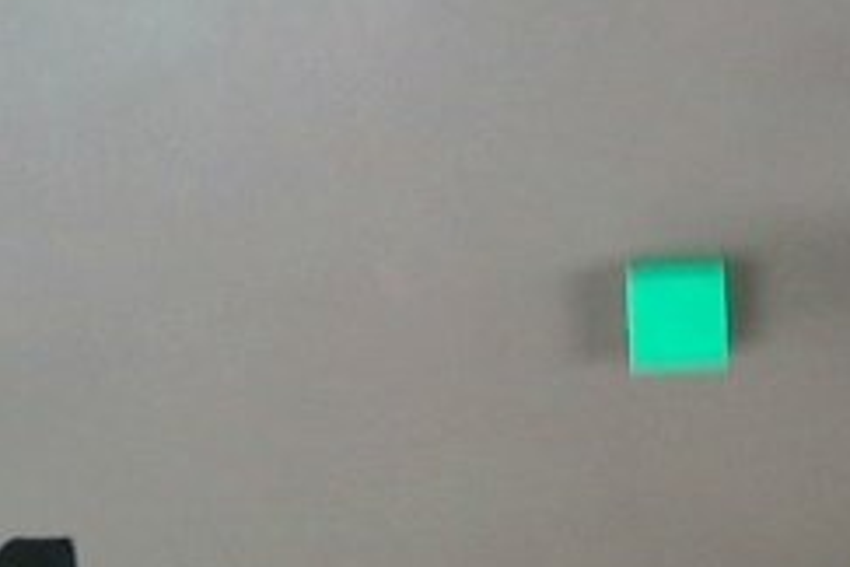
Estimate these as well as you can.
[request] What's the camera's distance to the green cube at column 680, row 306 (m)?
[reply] 0.486
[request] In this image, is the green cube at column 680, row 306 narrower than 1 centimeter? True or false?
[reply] false
